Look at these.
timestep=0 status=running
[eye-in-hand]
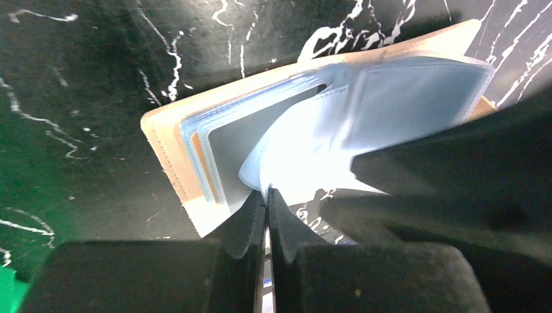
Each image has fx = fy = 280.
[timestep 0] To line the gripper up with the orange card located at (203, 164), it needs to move 2.7 cm left.
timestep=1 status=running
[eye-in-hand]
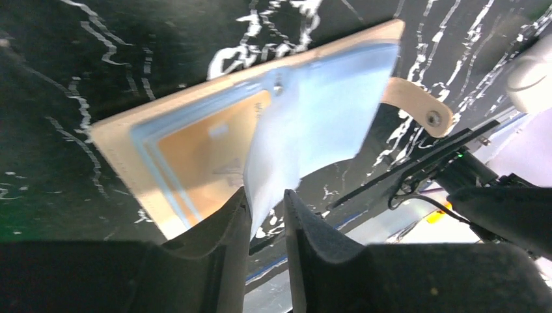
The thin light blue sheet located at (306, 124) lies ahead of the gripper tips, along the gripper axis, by 3.5 cm.
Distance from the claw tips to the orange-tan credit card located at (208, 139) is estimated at 4.2 cm.
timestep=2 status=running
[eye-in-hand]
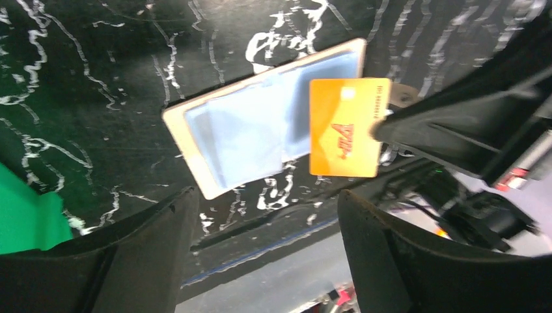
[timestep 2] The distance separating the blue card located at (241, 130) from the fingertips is 8.2 cm.
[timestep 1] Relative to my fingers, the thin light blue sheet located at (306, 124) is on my right.
